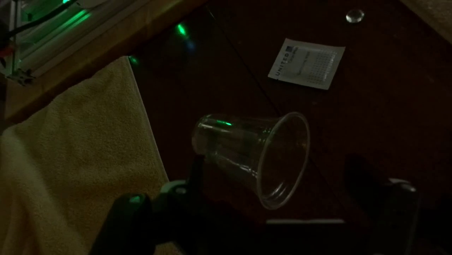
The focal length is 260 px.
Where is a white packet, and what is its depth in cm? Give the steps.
Location: (307, 64)
Edge pixels: (276, 56), (336, 69)
Size in the image = sqrt((336 - 276)**2 + (69 - 56)**2) = 61 px
Actual size ~ 7.8 cm
Depth = focal length * actual size / size in the image = 260 * 7.8 / 61 = 33.2 cm
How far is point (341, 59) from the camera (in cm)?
31.3
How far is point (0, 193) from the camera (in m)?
0.43
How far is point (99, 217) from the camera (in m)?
0.34
